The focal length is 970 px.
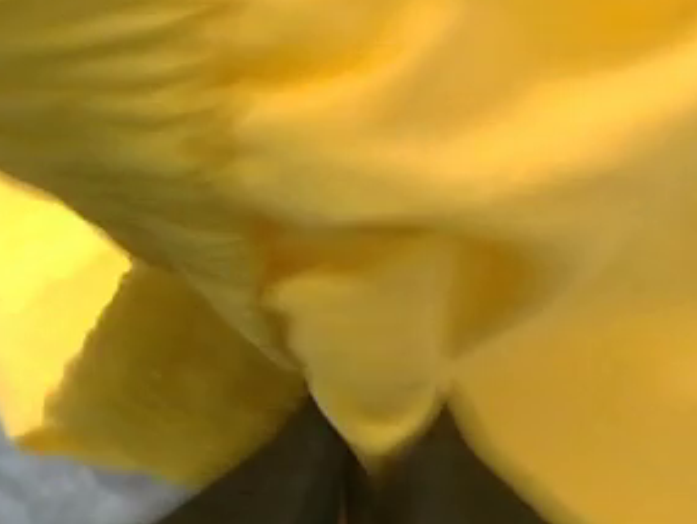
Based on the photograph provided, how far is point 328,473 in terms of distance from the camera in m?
0.102

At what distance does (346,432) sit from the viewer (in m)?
0.112

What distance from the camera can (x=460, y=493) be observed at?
9.3cm

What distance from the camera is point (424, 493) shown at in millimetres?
94

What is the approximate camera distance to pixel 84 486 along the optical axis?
368mm
